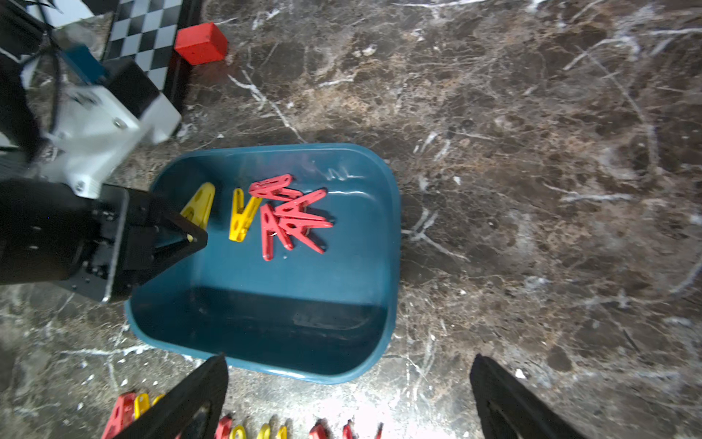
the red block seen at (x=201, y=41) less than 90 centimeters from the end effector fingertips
yep

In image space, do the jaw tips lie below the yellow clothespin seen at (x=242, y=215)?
Yep.

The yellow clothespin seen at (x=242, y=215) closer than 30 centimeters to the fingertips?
yep

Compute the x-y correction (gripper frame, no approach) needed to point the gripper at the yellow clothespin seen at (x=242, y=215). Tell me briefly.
Move 11.7 centimeters left and 2.4 centimeters down.

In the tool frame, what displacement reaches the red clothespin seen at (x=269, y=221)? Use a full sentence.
It's 8.6 centimeters left, 2.8 centimeters down and 17.6 centimeters forward in the gripper's frame.

